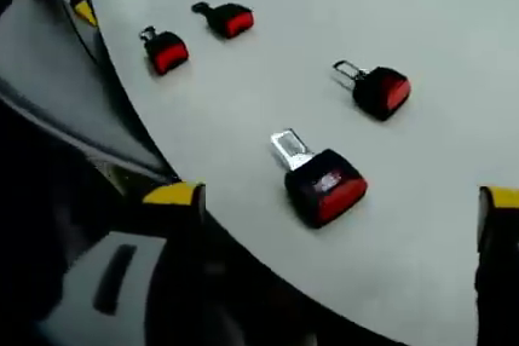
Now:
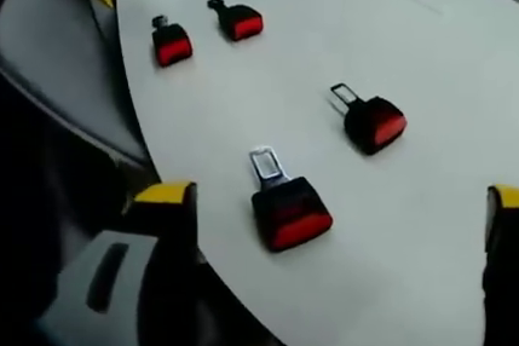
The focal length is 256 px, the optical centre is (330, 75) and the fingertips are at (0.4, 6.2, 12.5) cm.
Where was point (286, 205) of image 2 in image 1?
[320, 179]
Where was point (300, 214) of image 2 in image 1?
[336, 185]
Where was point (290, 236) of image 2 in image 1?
[331, 208]
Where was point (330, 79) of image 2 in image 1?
[330, 58]
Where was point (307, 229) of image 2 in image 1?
[346, 197]
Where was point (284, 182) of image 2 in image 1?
[313, 156]
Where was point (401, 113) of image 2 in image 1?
[404, 77]
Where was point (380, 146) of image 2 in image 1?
[392, 111]
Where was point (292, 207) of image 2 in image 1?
[326, 179]
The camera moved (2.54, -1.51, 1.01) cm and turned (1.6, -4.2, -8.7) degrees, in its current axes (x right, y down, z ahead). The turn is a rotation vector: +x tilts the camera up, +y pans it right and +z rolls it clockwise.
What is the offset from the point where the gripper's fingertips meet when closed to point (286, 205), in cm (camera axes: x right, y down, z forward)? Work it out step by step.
In image 1: (320, 179)
Lens distortion: too large to triangulate
Estimated depth: about 16.4 cm
Right of the camera: about -3.2 cm
Down from the camera: about 9.4 cm
Offset = (right, down, depth) - fingertips = (-3.2, 9.4, 16.4) - (0.4, 6.2, 12.5) = (-3.6, 3.2, 3.9) cm
Between the fingers? no
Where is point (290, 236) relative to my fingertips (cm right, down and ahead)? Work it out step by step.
In image 1: (331, 208)
Lens distortion: too large to triangulate
Estimated depth: about 15.3 cm
Right of the camera: about -2.8 cm
Down from the camera: about 11.4 cm
Offset = (right, down, depth) - fingertips = (-2.8, 11.4, 15.3) - (0.4, 6.2, 12.5) = (-3.2, 5.2, 2.8) cm
Between the fingers? no
